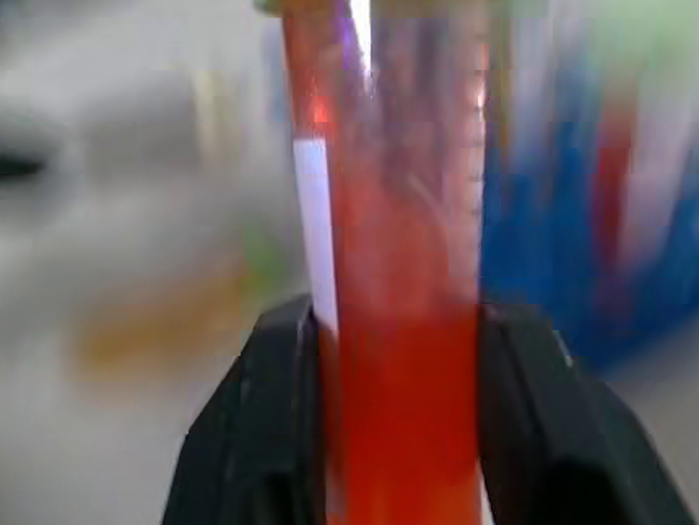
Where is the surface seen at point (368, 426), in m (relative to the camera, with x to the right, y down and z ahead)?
(0.003, 0.023, 0.088)

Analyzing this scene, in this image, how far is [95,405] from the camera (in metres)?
0.279

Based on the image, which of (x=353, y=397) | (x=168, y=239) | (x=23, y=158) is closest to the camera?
(x=353, y=397)

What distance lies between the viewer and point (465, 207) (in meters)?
0.083

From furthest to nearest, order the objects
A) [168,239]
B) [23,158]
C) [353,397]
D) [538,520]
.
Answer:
[168,239] → [23,158] → [353,397] → [538,520]

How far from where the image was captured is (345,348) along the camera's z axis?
0.087m

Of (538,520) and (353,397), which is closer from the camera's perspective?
(538,520)

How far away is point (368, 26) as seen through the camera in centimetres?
7.5

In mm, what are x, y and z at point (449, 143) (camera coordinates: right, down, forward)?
(12, -15, 80)

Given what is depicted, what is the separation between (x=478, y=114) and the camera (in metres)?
0.083

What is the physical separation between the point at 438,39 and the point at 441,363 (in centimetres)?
4.1

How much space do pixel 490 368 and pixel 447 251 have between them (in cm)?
1.7

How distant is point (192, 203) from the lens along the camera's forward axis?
34.3 cm

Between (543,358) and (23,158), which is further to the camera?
(23,158)

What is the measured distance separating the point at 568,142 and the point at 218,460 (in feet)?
0.653

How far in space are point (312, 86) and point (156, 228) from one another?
0.912 feet

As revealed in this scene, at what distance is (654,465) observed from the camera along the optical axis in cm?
6.4

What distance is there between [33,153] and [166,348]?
0.115 m

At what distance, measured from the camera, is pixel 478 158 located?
85 mm

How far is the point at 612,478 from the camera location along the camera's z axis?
0.063 metres

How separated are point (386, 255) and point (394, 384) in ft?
0.059

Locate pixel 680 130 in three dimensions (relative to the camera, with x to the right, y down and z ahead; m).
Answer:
(0.100, -0.040, 0.198)

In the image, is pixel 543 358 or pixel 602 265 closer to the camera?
pixel 543 358
